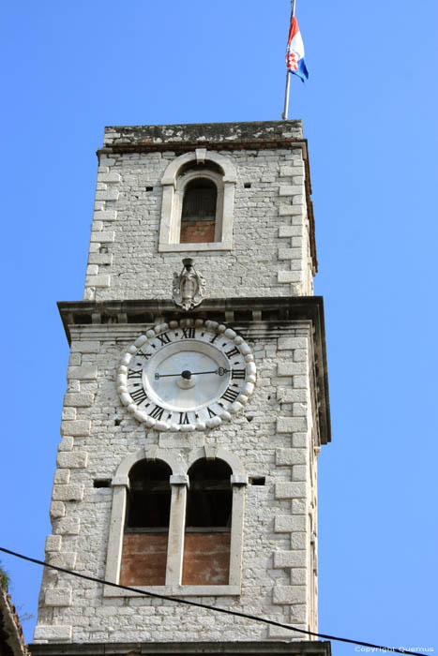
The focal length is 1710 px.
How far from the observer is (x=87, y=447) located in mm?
27484

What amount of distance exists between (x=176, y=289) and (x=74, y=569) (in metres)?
5.54

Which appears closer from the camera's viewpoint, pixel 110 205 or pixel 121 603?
pixel 121 603

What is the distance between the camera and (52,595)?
1015 inches

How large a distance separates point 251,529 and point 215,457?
1.42 metres

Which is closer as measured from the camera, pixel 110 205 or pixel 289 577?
pixel 289 577

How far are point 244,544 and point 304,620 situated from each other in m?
1.58

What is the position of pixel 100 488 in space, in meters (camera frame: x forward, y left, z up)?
(27.00, 1.86, -2.54)

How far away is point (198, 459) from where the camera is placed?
27.1m

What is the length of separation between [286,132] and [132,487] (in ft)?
26.7

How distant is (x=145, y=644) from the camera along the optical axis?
24781mm

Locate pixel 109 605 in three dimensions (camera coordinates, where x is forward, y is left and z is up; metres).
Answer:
(25.56, 1.64, -4.15)

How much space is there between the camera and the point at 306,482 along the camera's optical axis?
26844mm

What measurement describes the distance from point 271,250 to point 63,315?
3.85 m

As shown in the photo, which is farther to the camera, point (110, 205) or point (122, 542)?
point (110, 205)

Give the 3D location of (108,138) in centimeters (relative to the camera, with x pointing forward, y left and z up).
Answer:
(3209, 208, 356)

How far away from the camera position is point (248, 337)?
28594 millimetres

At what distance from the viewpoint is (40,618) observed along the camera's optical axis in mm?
25609

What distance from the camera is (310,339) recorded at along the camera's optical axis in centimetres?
2889

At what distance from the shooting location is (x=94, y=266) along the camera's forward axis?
1185 inches

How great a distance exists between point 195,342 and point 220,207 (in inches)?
132
